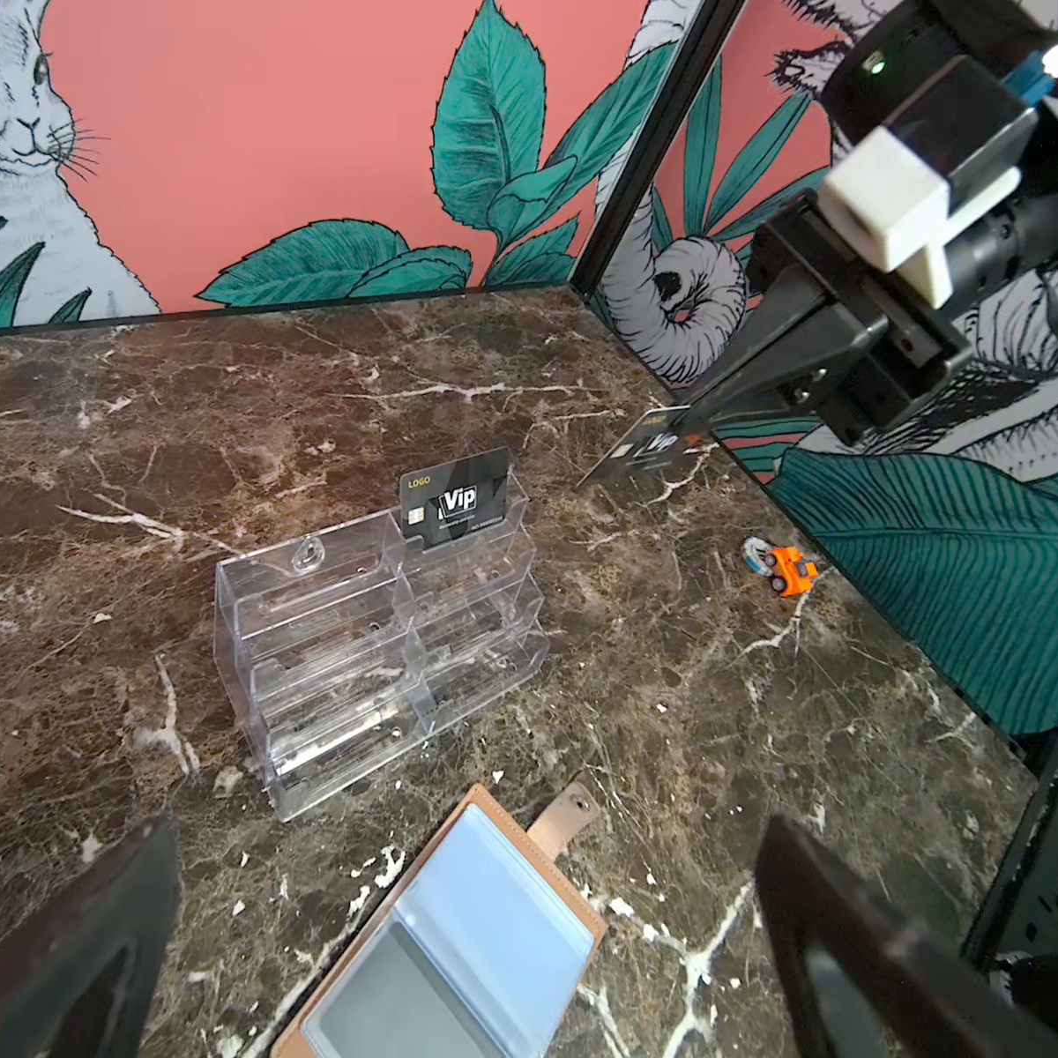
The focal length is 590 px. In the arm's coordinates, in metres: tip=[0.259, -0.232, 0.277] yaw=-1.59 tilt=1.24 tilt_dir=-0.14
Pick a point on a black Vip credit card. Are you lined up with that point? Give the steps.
Black Vip credit card: pixel (645, 449)
Spot straight below the gripper: (287, 1019)
Offset right in the picture ≈ 0.116 m
Offset up in the picture ≈ 0.196 m
Picture right, in the arm's axes = (cos(yaw), sin(yaw)) = (cos(-1.59), sin(-1.59)) = (-0.019, -1.000)
Picture up, in the arm's axes = (-sin(yaw), cos(yaw)) = (1.000, -0.019)
Move = offset right × picture right + offset up × picture up = 0.116 × (-0.019, -1.000) + 0.196 × (1.000, -0.019) = (0.194, -0.120) m
New position = tip + move = (0.259, -0.232) + (0.194, -0.120) = (0.453, -0.352) m
Length of the move = √(0.194² + (-0.120)²) = 0.228 m
Lined up (within 0.02 m)? 0.228 ≥ 0.02, so no
